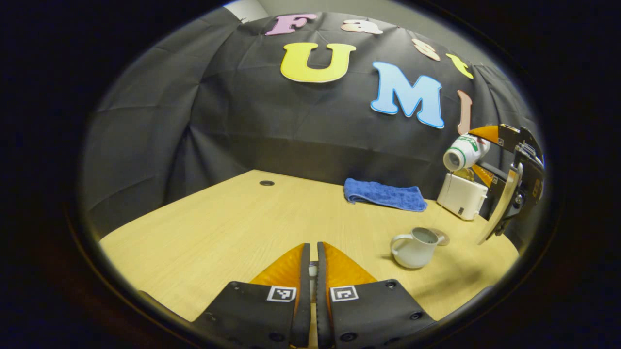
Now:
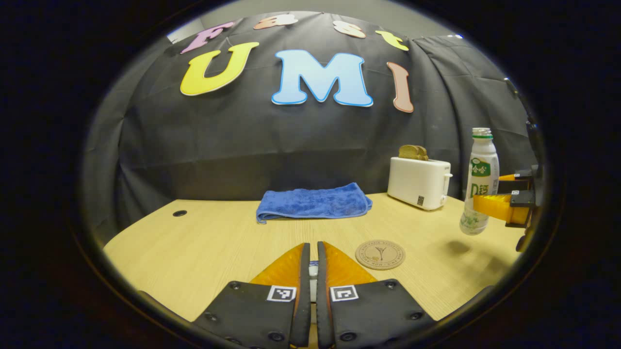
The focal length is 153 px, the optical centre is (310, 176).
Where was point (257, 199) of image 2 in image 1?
[338, 183]
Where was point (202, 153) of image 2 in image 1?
[299, 134]
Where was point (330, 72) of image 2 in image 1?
[416, 92]
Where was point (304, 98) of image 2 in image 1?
[396, 110]
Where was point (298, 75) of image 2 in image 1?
[392, 89]
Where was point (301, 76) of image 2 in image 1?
[394, 91]
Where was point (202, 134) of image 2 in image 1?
[302, 117]
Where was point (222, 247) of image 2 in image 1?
[326, 215]
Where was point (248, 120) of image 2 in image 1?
[348, 117]
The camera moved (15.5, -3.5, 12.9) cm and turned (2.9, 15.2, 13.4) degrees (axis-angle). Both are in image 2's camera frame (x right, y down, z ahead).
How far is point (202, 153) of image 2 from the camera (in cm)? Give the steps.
In image 1: (299, 134)
Lens distortion: too large to triangulate
Depth by eye ≈ 46.9 cm
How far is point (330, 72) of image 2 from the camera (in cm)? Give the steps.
In image 1: (416, 92)
Lens distortion: too large to triangulate
Depth by eye ≈ 48.5 cm
